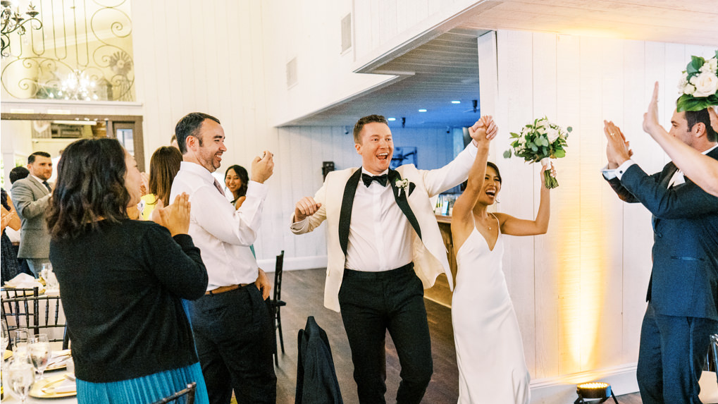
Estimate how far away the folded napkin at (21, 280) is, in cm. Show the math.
Edge pixels: (4, 286), (42, 285)
Physical span ~ 32.4 cm
Apparent span = sqrt((42 - 4)**2 + (286 - 285)**2) = 38 px
Focal length ~ 610 px
Depth = focal length * physical span / apparent span = 610 * 32.4 / 38 = 520.1 cm
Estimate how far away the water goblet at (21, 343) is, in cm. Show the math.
Edge pixels: (21, 329), (20, 360)
Physical span ~ 13.2 cm
Apparent span = sqrt((21 - 20)**2 + (360 - 329)**2) = 31 px
Depth = focal length * physical span / apparent span = 610 * 13.2 / 31 = 259.7 cm
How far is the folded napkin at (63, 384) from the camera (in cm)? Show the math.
Edge pixels: (51, 386), (76, 386)
Physical span ~ 10.1 cm
Apparent span = 76 - 51 = 25 px
Depth = focal length * physical span / apparent span = 610 * 10.1 / 25 = 246.4 cm
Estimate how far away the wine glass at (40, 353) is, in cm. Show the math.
Edge pixels: (38, 334), (38, 378)
Physical span ~ 17.4 cm
Apparent span = 378 - 334 = 44 px
Depth = focal length * physical span / apparent span = 610 * 17.4 / 44 = 241.2 cm
